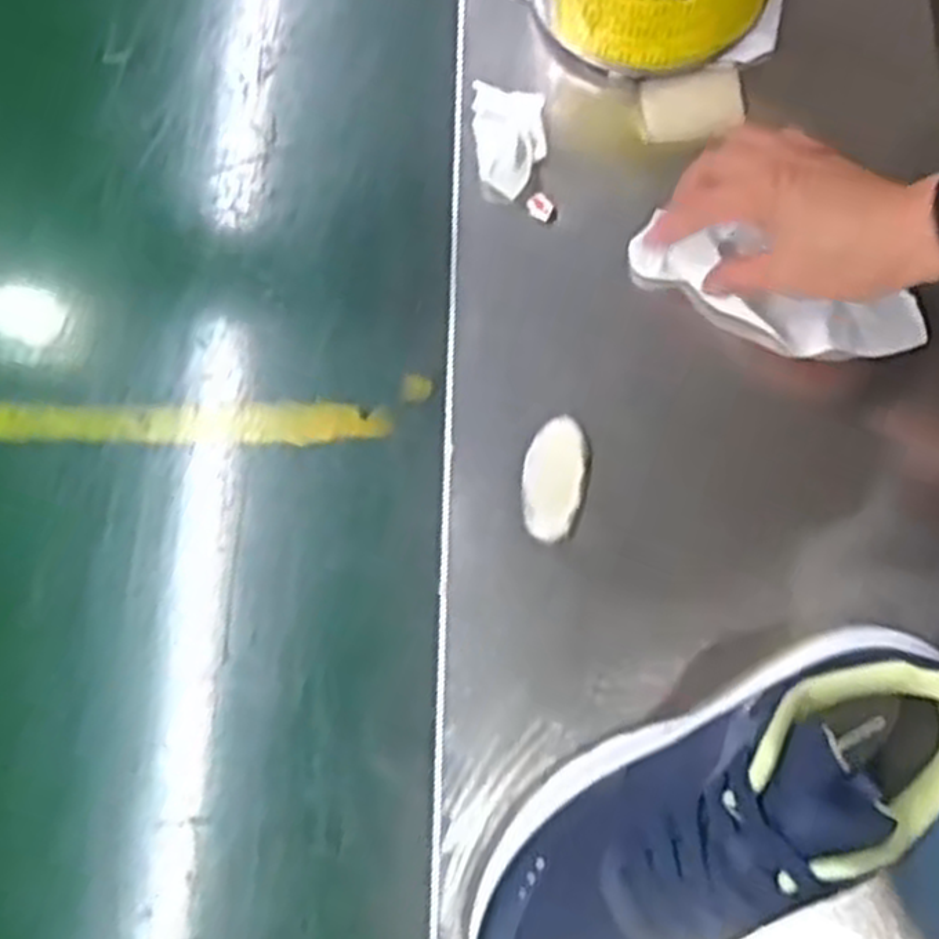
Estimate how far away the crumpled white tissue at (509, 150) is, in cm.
56.9
